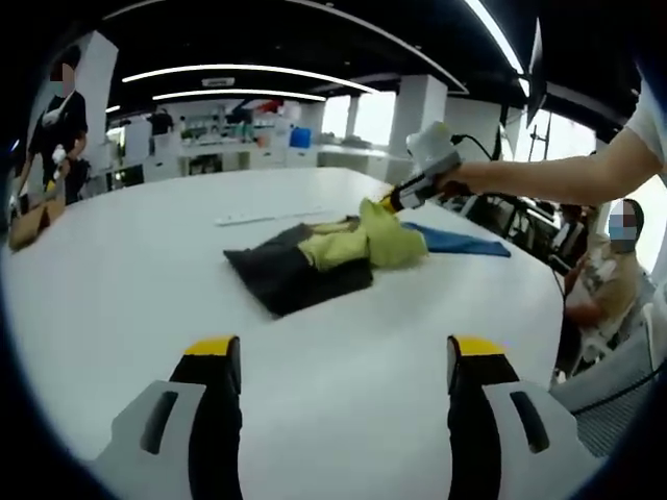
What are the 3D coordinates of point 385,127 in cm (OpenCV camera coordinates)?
(103.0, -287.7, 478.6)

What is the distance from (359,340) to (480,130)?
5207 millimetres

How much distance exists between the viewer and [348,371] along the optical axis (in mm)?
184

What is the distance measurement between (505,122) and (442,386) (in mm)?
956

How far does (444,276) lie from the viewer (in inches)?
13.85

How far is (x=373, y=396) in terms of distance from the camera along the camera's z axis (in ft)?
0.53

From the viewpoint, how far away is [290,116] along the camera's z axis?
567.4 cm

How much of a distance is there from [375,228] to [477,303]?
0.676ft

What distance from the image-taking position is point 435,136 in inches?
11.02

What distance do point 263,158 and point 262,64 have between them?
358.3cm

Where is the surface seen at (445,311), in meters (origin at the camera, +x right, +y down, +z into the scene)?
(0.141, 0.091, 0.272)

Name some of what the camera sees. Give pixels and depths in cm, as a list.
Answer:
- dark rectangular template (297, 275): 26.5 cm
- white worktop (156, 271): 24.8 cm

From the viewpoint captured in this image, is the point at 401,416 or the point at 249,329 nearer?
the point at 401,416

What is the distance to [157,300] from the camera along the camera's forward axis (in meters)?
0.20

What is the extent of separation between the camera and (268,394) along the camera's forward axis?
149 mm

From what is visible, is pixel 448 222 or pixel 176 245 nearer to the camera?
pixel 176 245

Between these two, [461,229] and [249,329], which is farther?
[461,229]

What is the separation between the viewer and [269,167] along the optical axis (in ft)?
7.16
